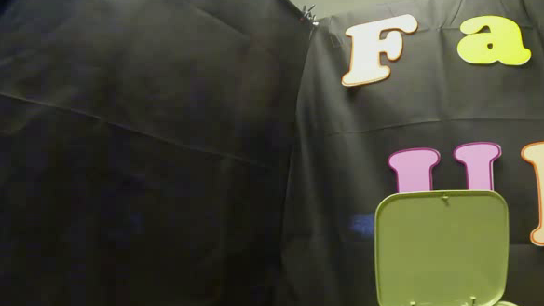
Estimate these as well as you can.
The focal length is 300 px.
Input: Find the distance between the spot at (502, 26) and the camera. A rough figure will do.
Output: About 0.69 m
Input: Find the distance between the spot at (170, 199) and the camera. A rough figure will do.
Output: About 0.60 m
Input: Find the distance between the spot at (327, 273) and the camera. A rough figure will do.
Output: About 0.84 m
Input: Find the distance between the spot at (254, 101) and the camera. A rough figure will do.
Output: About 0.86 m
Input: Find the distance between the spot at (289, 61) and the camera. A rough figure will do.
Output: About 1.02 m
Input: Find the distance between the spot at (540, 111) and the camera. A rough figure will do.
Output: About 0.55 m
